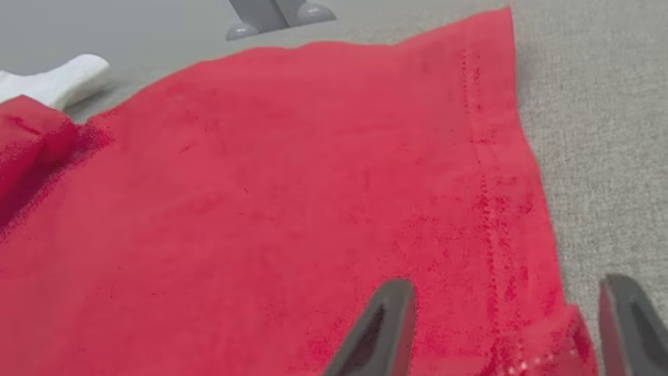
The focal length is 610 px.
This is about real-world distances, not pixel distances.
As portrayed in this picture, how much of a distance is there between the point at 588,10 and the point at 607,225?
0.124 meters

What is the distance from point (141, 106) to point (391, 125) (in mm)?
114

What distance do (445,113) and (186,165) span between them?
0.090 m

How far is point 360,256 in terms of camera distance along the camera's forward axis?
0.165m

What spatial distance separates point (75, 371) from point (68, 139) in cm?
12.7

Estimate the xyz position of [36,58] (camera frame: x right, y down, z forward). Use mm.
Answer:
(-312, -137, 771)

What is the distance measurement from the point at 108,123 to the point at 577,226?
20.3 cm

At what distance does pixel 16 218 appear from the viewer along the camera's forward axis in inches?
10.08

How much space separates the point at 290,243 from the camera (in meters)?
0.179

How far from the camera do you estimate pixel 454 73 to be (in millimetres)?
205

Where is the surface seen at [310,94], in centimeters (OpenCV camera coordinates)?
(-0.7, -3.2, 22.2)

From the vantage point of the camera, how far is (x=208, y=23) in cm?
68.5

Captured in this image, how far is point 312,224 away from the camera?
0.592ft

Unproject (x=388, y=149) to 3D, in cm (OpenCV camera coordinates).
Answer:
(1.7, -1.2, 19.0)

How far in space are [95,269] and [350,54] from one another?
10.8 cm

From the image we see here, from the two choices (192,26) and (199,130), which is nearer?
(199,130)

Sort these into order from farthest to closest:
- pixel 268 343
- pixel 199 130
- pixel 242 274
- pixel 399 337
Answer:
pixel 199 130 → pixel 242 274 → pixel 268 343 → pixel 399 337

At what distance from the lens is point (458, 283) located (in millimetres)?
144

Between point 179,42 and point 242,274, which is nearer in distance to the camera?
point 242,274

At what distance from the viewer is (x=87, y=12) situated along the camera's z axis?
71.2cm

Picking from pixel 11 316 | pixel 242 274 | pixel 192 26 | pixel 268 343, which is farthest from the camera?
pixel 192 26

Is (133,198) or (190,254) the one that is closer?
(190,254)

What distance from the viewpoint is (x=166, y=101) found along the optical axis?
0.256m
